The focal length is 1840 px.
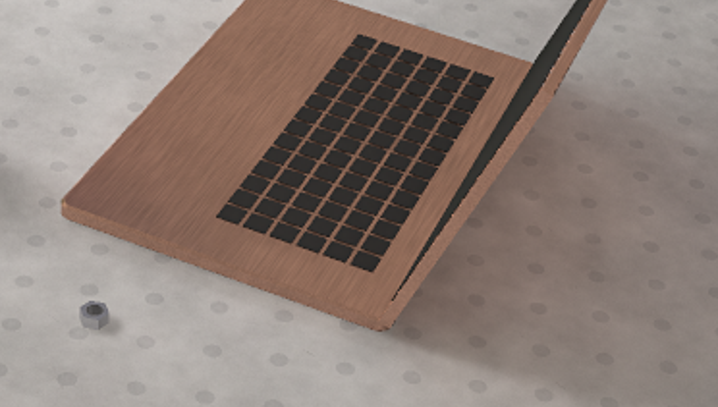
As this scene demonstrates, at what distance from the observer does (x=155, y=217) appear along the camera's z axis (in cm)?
119.5

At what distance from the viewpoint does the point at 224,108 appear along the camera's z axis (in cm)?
130.3

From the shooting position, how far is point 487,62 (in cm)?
140.0

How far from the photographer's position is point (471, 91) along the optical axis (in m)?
1.36

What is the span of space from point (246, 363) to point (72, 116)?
0.27 m

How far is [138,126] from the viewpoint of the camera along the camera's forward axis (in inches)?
50.08

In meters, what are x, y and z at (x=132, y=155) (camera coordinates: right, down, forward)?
(-0.154, -0.033, 1.245)

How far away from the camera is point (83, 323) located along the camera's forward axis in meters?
1.12

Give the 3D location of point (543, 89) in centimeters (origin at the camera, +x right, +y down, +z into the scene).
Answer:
(10.2, -6.3, 101.3)

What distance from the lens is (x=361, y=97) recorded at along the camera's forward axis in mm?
1337

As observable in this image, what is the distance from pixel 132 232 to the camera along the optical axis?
1.18m
